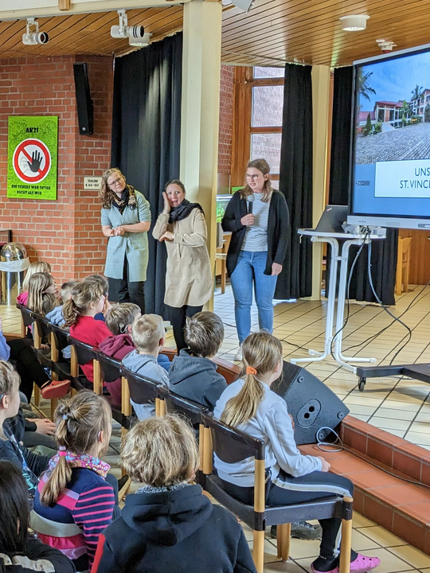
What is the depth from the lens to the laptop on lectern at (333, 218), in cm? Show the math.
Edge pixels: (315, 229), (347, 206)
Physical size across the view ≈ 28.5 cm
Size in the image = √((347 − 315)² + (229 − 206)²) = 39 px
Focal length ≈ 780 px
Distance = focal length × physical size ÷ size in the image = 780 × 28.5 ÷ 39 = 570.0 cm
